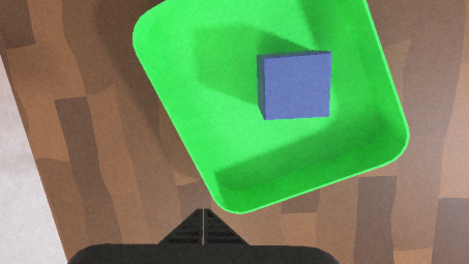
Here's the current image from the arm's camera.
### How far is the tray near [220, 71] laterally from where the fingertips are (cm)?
right: 1.7 centimetres

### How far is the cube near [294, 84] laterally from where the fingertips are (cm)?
right: 7.4 centimetres

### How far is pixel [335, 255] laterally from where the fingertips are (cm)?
right: 16.2 centimetres

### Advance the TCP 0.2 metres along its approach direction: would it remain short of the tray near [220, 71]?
no

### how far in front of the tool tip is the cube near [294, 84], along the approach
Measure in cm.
~7.1 centimetres

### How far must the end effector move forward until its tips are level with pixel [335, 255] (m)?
~0.119 metres

